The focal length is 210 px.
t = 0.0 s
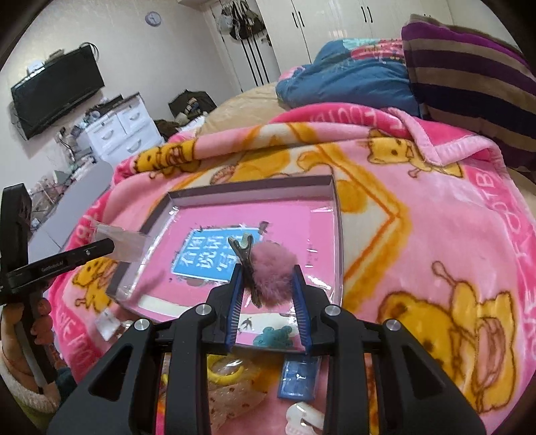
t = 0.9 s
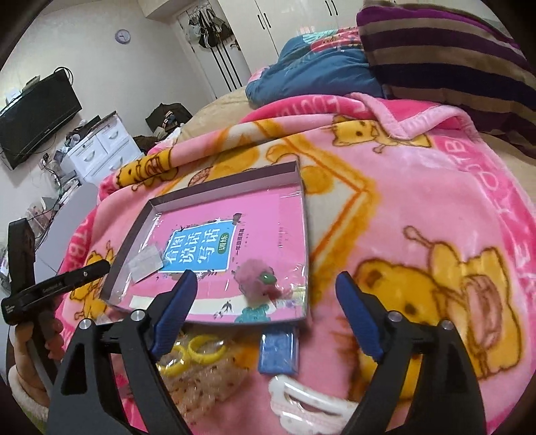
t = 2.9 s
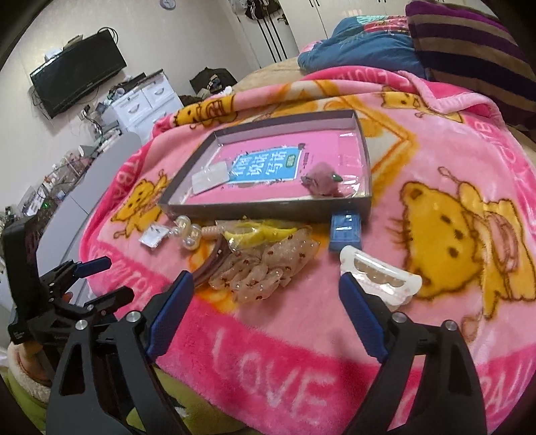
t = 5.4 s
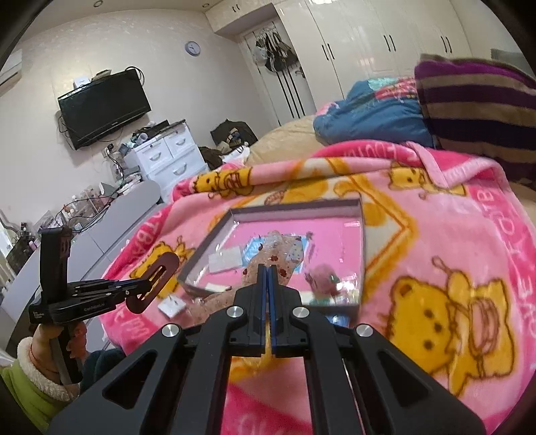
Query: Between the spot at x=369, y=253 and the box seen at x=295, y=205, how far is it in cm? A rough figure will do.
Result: 19 cm
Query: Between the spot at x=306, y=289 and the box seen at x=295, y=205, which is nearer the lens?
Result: The spot at x=306, y=289
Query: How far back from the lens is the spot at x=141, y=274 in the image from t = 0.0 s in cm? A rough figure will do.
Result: 28 cm
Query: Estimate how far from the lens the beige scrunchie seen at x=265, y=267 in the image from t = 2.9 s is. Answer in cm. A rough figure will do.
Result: 18 cm
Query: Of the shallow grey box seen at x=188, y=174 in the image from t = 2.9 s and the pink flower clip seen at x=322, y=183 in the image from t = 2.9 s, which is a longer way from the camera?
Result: The shallow grey box
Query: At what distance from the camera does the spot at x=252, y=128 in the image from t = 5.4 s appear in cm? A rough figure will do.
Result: 288 cm
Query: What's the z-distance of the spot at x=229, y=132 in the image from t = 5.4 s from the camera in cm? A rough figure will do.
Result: 218 cm
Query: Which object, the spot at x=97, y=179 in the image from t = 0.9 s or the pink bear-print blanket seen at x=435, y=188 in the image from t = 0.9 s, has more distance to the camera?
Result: The spot at x=97, y=179 in the image from t = 0.9 s
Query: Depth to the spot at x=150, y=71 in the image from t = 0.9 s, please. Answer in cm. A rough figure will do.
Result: 170 cm
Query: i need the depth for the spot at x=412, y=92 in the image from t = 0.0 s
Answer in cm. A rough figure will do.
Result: 32 cm
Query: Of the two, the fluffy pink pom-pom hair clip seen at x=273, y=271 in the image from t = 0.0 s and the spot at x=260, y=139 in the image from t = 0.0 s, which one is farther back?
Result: The spot at x=260, y=139 in the image from t = 0.0 s
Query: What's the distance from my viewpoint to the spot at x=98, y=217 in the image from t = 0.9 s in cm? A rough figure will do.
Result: 41 cm
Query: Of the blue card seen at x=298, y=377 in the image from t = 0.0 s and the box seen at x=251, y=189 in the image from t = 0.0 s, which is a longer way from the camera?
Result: The box
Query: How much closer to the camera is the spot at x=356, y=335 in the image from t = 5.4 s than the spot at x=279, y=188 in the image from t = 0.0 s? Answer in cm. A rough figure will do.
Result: 25 cm
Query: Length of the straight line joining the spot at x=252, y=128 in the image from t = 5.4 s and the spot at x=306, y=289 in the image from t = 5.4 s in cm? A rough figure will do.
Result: 301 cm
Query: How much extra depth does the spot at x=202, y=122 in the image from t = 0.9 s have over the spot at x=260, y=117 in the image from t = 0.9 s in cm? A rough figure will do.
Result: 44 cm
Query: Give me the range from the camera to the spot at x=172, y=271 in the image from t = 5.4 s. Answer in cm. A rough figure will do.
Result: 27 cm
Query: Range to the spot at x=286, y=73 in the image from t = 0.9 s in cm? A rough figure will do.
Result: 48 cm
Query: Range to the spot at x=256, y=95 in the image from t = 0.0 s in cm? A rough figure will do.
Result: 110 cm
